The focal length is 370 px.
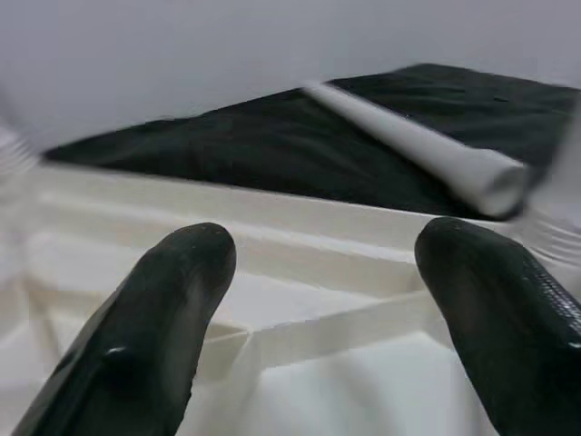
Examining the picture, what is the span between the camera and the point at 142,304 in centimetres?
6.2

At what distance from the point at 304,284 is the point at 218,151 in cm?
22.6

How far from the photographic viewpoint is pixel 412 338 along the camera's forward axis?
19.5cm

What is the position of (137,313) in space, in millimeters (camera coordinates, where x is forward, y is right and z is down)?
(61, -26, 16)

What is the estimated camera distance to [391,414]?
0.536 ft

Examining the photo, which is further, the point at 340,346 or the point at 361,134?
the point at 361,134

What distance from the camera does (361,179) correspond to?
0.347m

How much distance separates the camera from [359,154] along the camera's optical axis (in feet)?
1.275

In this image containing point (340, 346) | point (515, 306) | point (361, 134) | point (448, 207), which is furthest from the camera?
point (361, 134)

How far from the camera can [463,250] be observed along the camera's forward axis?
0.081 meters

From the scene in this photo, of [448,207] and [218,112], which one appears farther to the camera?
[218,112]

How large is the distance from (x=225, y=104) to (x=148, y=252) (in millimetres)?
503

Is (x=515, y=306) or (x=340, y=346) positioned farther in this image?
(x=340, y=346)

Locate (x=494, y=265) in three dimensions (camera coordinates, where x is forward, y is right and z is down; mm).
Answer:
(71, 39, 9)

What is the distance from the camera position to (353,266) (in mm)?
236

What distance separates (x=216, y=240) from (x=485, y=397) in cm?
6.7

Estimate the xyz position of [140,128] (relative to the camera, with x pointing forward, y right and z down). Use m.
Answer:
(0.463, -0.194, -0.114)

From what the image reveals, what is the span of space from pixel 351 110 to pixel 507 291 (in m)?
0.456

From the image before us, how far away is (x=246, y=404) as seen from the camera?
0.166 metres

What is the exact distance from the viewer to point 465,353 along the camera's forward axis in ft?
0.249

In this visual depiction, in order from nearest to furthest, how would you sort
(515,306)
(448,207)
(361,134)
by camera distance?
(515,306), (448,207), (361,134)

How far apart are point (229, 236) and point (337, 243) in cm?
16.4
